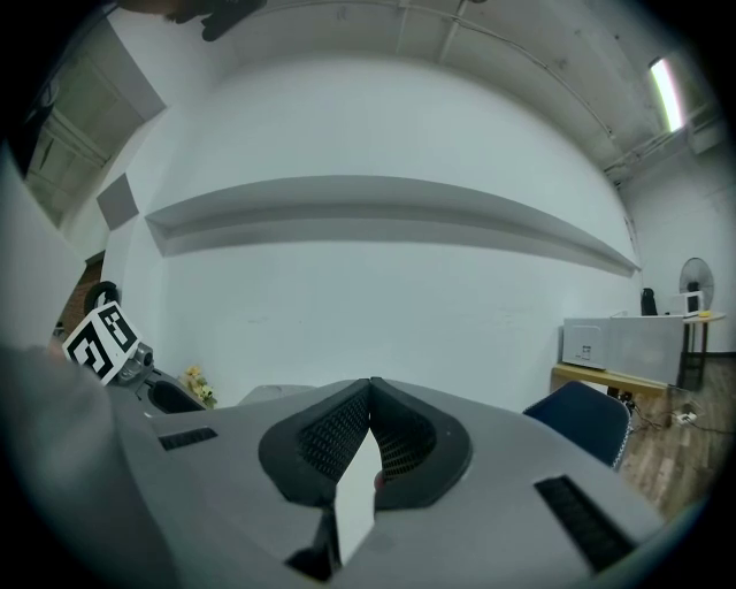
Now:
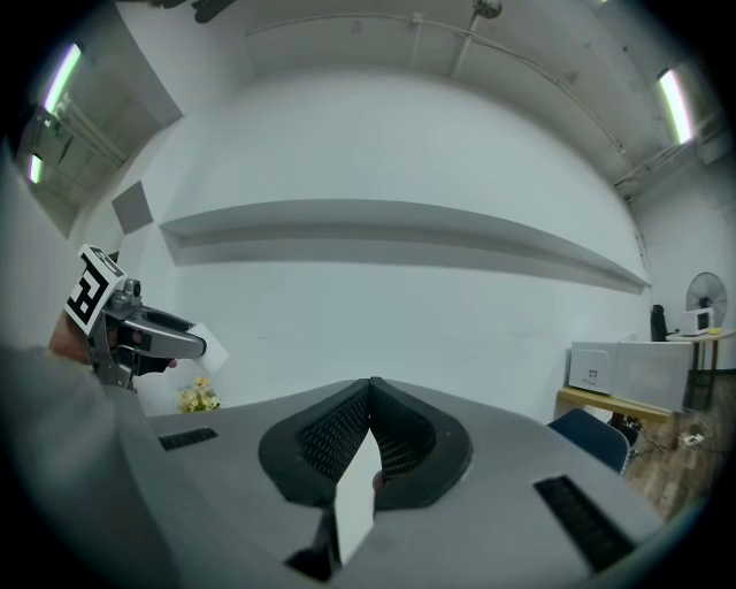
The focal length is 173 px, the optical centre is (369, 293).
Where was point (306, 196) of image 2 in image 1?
[293, 174]
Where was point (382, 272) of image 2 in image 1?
[372, 250]
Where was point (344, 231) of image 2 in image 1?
[332, 211]
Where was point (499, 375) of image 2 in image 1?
[494, 353]
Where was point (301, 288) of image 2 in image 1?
[291, 269]
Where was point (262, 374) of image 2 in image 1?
[254, 359]
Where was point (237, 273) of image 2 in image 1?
[225, 257]
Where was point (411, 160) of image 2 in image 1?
[398, 139]
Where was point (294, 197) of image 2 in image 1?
[281, 176]
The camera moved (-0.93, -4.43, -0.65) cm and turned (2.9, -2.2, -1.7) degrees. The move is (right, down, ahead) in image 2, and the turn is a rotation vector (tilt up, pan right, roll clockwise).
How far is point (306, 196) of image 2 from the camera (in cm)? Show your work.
In image 1: (293, 174)
Lens distortion: too large to triangulate
Estimated depth ≈ 47.4 cm
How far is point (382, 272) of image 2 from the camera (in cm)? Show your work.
In image 1: (372, 250)
Lens distortion: small
Corrected for the turn = (372, 250) rotated by (-2.9, 2.2, 1.7) degrees = (380, 259)
Shift in y = 259 − 272 = -13 px
Pixels from centre = 259 − 293 = -34 px
Depth = (focal length × move down − pixels from centre × move ahead) ÷ shift = (173 × (-4.43) − (-34) × (-0.65)) ÷ (-13) = (-766.39 − 22.1) ÷ (-13) = -788.49 ÷ (-13) = 60.7 cm
